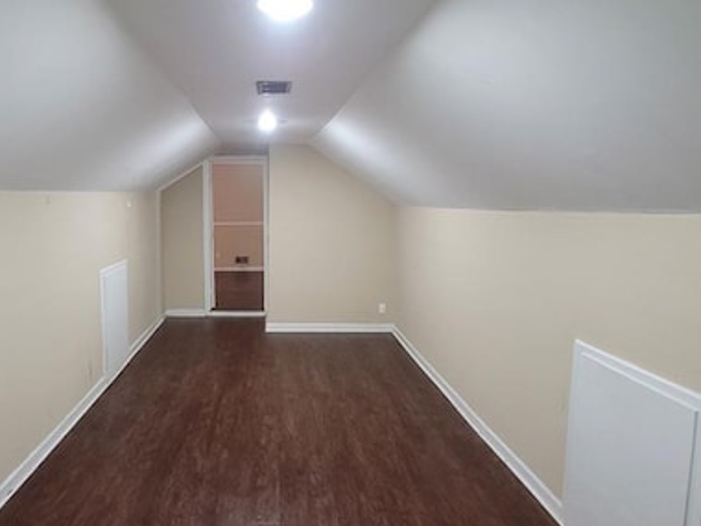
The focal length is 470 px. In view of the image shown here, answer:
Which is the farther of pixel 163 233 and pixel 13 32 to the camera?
pixel 163 233

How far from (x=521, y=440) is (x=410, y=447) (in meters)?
0.68

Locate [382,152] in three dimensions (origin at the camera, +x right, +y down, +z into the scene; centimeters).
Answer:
(20, -78, 341)

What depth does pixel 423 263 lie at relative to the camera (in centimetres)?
470

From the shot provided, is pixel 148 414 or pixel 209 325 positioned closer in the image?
pixel 148 414

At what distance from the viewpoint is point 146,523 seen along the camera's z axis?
2232 millimetres

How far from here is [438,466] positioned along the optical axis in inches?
119

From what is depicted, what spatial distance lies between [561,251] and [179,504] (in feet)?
7.64

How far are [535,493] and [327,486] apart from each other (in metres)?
1.11

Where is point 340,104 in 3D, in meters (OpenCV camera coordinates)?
(-0.09, -0.96, 2.88)

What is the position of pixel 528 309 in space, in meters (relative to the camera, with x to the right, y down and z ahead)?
(0.94, 0.25, 2.81)

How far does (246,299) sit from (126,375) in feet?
10.5

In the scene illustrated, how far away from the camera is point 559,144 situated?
1.79 meters

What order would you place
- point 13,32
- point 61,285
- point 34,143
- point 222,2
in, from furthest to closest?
point 61,285, point 34,143, point 222,2, point 13,32

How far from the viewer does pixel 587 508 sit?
2.31 metres

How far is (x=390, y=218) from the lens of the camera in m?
5.77

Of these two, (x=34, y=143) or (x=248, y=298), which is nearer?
(x=34, y=143)

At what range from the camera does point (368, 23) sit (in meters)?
1.61

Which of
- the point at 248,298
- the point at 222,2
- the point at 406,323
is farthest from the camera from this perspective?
the point at 248,298

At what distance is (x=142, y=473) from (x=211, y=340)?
2.69 m

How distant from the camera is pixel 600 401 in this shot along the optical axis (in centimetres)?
221

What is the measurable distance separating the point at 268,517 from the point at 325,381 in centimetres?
193

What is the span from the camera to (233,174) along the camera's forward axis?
8.81 meters
